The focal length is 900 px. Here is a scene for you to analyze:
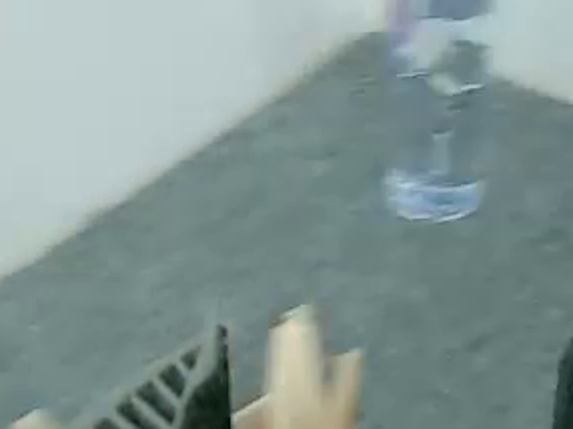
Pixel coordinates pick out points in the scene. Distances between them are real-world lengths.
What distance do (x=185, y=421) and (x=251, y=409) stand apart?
0.609 ft

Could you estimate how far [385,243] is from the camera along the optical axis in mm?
571

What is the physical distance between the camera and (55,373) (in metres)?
0.507

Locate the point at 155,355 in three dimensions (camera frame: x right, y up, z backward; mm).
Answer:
(-73, -79, -512)

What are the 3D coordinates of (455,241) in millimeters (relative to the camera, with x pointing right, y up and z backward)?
(107, -17, -568)

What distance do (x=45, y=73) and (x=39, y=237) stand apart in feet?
0.353

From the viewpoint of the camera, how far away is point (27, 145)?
1.794 feet

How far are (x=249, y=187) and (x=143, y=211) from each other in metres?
0.073

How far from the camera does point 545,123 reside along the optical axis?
660 millimetres

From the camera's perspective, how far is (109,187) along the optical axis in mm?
611

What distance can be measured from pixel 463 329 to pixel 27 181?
27.5 cm

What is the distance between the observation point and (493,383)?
48.1 cm

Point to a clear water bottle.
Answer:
(439, 33)

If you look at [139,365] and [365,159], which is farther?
[365,159]

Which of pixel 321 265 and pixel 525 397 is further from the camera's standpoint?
pixel 321 265

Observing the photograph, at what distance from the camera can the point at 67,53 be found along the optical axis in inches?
21.49

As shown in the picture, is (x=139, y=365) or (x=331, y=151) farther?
(x=331, y=151)

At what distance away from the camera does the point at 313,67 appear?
0.739 m
